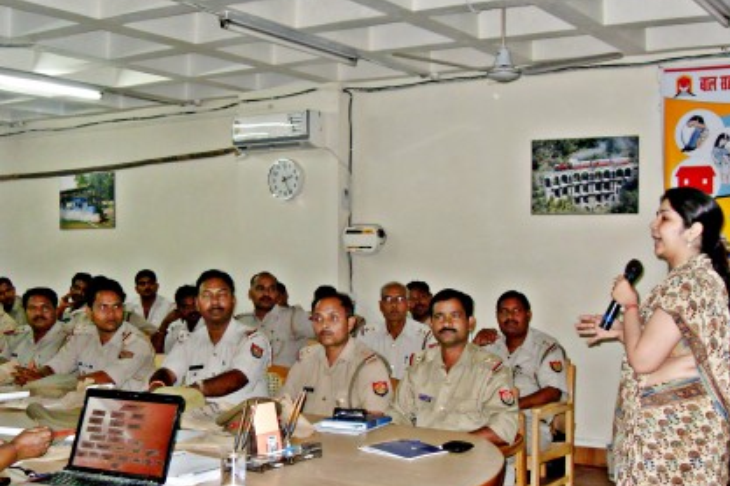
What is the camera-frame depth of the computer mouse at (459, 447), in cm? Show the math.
Opposite edges: (441, 447), (473, 445)
Actual size parallel to the image plane ≈ 11.1 cm
Size in the image = √((473 - 441)² + (447 - 445)²) = 32 px
Focal length ≈ 920 px
Distance = focal length · actual size / size in the image = 920 · 11.1 / 32 = 319.1 cm
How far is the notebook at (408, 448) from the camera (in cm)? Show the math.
Opposite edges: (360, 449), (444, 449)
Actual size parallel to the image plane ≈ 28.6 cm
Size in the image = 444 - 360 = 84 px
Distance = focal length · actual size / size in the image = 920 · 28.6 / 84 = 313.2 cm
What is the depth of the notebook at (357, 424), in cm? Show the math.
Opposite edges: (314, 427), (390, 423)
Actual size parallel to the image plane ≈ 29.3 cm
Size in the image = √((390 - 314)² + (427 - 423)²) = 76 px
Distance = focal length · actual size / size in the image = 920 · 29.3 / 76 = 354.7 cm
